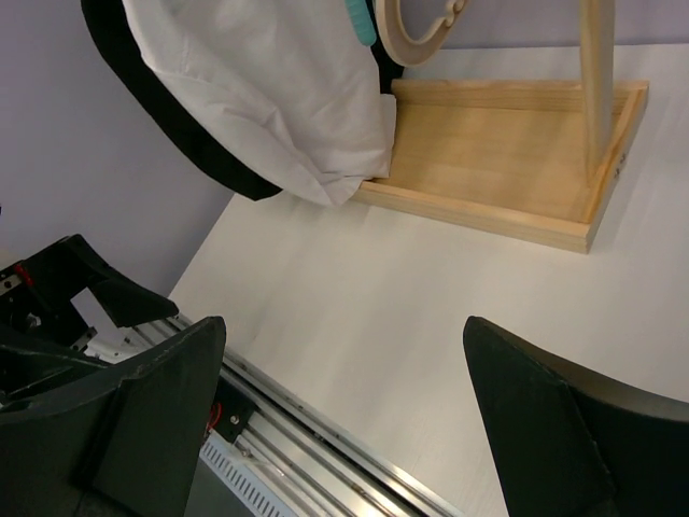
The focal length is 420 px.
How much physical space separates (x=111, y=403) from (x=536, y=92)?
698 millimetres

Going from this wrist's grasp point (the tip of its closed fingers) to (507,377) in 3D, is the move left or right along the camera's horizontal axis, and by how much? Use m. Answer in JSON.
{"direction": "right", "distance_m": 0.043}

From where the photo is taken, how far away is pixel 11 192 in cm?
67.6

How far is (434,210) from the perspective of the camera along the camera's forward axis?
24.92 inches

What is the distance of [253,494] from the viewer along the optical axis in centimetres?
60.3

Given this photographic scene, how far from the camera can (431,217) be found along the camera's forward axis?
65.6 cm

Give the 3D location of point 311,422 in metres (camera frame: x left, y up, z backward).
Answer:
(0.054, -0.232, -0.611)

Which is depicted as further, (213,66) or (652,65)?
(652,65)

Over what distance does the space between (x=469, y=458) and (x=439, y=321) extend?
175 mm

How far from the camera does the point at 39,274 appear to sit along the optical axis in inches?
14.32

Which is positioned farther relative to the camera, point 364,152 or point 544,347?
point 364,152

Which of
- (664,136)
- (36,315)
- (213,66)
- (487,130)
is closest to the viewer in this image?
(36,315)

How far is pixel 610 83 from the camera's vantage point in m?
0.433

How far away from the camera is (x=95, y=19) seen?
49.5cm

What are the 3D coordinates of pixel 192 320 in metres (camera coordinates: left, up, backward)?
(0.309, -0.113, -0.829)

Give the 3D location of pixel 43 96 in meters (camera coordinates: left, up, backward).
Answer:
(0.490, 0.267, -0.669)

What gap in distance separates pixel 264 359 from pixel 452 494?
0.357 m

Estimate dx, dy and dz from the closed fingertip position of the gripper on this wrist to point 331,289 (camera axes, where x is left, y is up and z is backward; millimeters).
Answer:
(28, -24, -550)

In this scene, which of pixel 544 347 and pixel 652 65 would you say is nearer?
pixel 544 347

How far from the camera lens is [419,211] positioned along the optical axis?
664 millimetres

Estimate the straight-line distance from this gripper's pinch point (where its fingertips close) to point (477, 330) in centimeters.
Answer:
4.5

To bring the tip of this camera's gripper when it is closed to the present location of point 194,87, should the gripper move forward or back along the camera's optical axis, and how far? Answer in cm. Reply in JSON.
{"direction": "forward", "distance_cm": 31.7}

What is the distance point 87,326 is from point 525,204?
1.823ft

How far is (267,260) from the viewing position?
802 mm

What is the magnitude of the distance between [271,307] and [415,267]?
0.268 meters

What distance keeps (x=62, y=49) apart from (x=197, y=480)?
28.41 inches

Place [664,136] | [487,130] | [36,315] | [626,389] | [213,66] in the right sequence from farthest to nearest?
[487,130], [664,136], [213,66], [36,315], [626,389]
